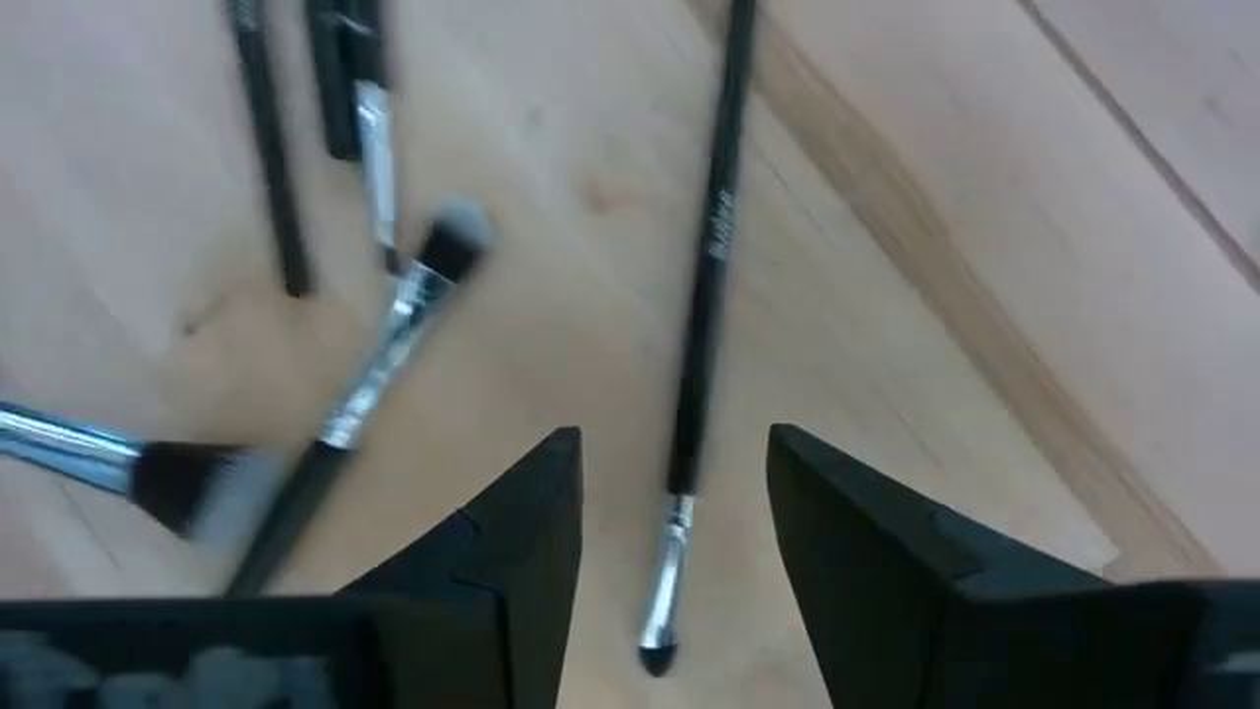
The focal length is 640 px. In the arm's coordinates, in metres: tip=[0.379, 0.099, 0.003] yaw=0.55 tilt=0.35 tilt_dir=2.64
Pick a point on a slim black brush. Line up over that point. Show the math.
Slim black brush: pixel (703, 296)
Going straight down, the gripper lands at: (695, 445)
Error right in the image ≈ 0.002 m
Error up in the image ≈ 0.028 m
Image right, in the arm's axes = (cos(yaw), sin(yaw)) = (cos(0.55), sin(0.55)) = (0.853, 0.523)
Image up, in the arm's axes = (-sin(yaw), cos(yaw)) = (-0.523, 0.853)
Move = error right × image right + error up × image up = 0.002 × (0.853, 0.523) + 0.028 × (-0.523, 0.853) = (-0.013, 0.025) m
Target = tip + move = (0.379, 0.099) + (-0.013, 0.025) = (0.366, 0.124) m
Distance to move = √((-0.013)² + 0.025²) = 0.028 m
Already lined up (within 0.02 m)? 0.028 ≥ 0.02, so no
